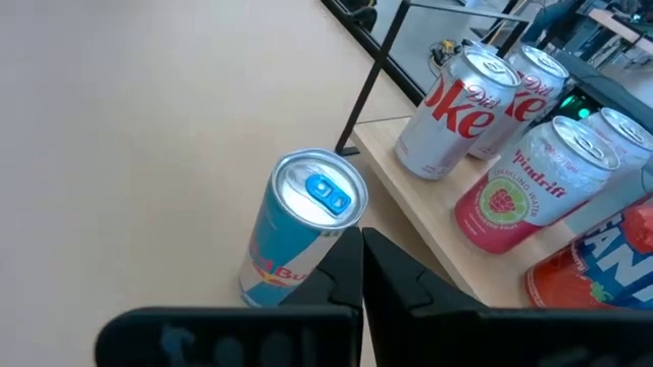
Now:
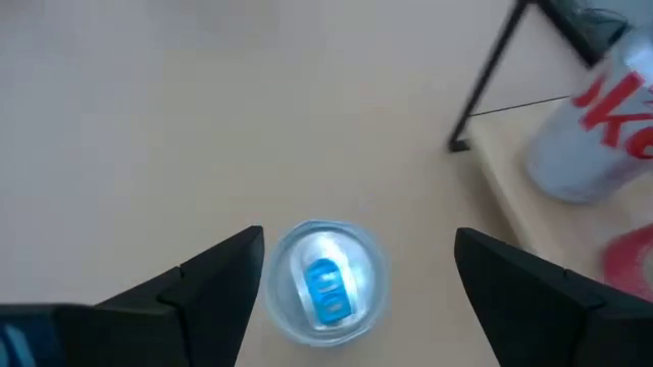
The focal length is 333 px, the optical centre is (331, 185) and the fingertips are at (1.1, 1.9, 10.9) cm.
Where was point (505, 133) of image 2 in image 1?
[380, 136]
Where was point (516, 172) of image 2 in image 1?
[393, 162]
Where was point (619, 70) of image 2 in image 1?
[450, 79]
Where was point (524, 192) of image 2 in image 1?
[403, 178]
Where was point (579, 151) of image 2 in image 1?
[432, 137]
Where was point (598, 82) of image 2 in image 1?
[439, 87]
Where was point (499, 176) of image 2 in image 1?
[384, 168]
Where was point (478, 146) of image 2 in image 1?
[364, 145]
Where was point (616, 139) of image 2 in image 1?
[454, 124]
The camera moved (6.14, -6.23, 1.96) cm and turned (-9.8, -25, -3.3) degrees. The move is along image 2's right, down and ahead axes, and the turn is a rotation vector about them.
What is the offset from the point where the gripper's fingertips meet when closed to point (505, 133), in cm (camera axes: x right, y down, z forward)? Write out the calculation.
In image 1: (380, 136)
Lens distortion: small
Without the rotation = (380, 136) rotated by (9.8, 25, 3.3) degrees = (563, 68)
Disparity in y = 68 - 133 = -65 px
Pixels from centre = 68 - 185 = -117 px
Depth = (focal length × move down - pixels from centre × move ahead) / disparity = (333 × (-6.23) - (-117) × 1.96) / (-65) = (-2074.59 - (-229.32)) / (-65) = -1845.27 / (-65) = 28.4 cm
Right of the camera = (x - centre x) × depth / focal length = (505 - 331) × 28.4 / 333 = 14.8 cm
Down from the camera = (y - centre y) × depth / focal length = (133 - 185) × 28.4 / 333 = -4.4 cm
From the fingertips = (right, down, depth) - fingertips = (14.8, -4.4, 28.4) - (1.1, 1.9, 10.9) = (13.7, -6.3, 17.5) cm
Would the fingertips close on that exact spot? no
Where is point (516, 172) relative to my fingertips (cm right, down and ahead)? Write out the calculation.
In image 1: (393, 162)
Lens distortion: small
Without the rotation = (393, 162) rotated by (9.8, 25, 3.3) degrees = (578, 101)
Disparity in y = 101 - 172 = -71 px
Pixels from centre = 101 - 185 = -84 px
Depth = (focal length × move down - pixels from centre × move ahead) / disparity = (333 × (-6.23) - (-84) × 1.96) / (-71) = (-2074.59 - (-164.64)) / (-71) = -1909.95 / (-71) = 26.9 cm
Right of the camera ≈ 15.2 cm
Down from the camera ≈ -1.0 cm
From the fingertips = (right, down, depth) - fingertips = (15.2, -1.0, 26.9) - (1.1, 1.9, 10.9) = (14.1, -2.9, 16.0) cm
Would the fingertips close on that exact spot? no
